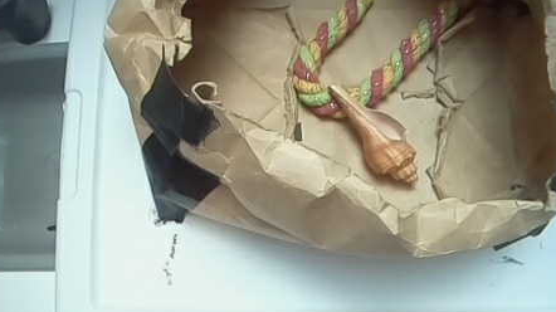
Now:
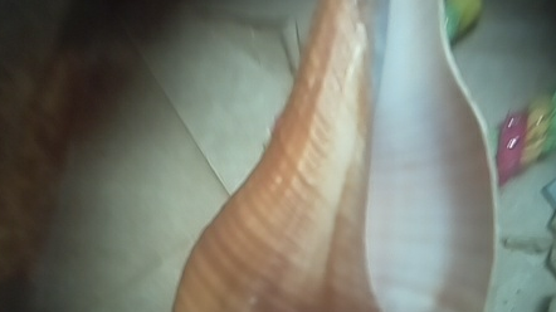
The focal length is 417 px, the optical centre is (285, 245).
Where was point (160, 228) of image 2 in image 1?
[239, 120]
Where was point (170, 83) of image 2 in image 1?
[228, 47]
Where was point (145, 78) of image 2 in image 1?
[214, 46]
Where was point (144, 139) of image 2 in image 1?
[220, 77]
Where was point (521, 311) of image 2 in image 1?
[430, 123]
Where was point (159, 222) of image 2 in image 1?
[238, 117]
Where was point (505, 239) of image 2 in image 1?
[415, 94]
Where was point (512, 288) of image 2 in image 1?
[423, 113]
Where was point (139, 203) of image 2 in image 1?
[224, 110]
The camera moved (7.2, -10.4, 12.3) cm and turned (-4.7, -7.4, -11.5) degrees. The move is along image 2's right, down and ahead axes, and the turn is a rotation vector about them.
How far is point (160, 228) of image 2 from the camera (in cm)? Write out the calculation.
Match in image 1: (239, 120)
Lens distortion: small
Corrected for the turn = (239, 120) rotated by (4.7, 7.4, 11.5) degrees = (322, 81)
Shift in x = 322 − 160 = 162 px
Pixels from centre = 322 − 285 = 37 px
Depth = (focal length × move right − pixels from centre × move ahead) / shift = (417 × 7.2 − 37 × 12.3) / 162 = (3002.4 − 455.1) / 162 = 2547.3 / 162 = 15.7 cm
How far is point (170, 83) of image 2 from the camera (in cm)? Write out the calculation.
Match in image 1: (228, 47)
Lens distortion: small
Corrected for the turn = (228, 47) rotated by (4.7, 7.4, 11.5) degrees = (326, 2)
Shift in x = 326 − 170 = 156 px
Pixels from centre = 326 − 285 = 41 px
Depth = (focal length × move right − pixels from centre × move ahead) / shift = (417 × 7.2 − 41 × 12.3) / 156 = (3002.4 − 504.3) / 156 = 2498.1 / 156 = 16.0 cm
